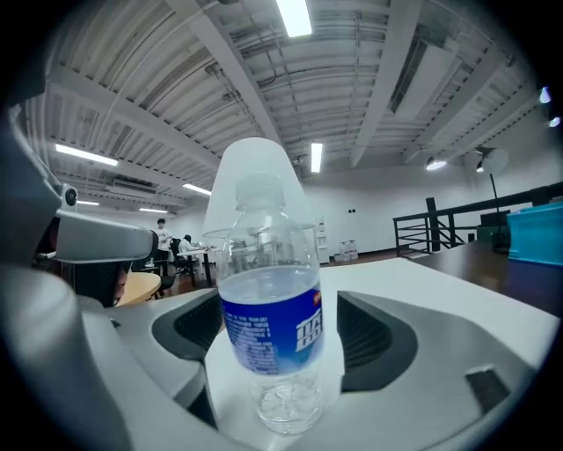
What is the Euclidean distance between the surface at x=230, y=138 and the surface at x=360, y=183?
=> 11.4 feet.
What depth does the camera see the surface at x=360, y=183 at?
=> 11.0 feet.
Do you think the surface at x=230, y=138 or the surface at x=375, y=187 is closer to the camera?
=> The surface at x=230, y=138.
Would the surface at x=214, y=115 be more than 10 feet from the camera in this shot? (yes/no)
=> No.
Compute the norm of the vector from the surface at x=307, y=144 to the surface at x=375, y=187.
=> 7.5 feet.
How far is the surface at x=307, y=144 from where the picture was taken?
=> 9.0 feet.
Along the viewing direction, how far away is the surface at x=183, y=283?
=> 8.0 feet.
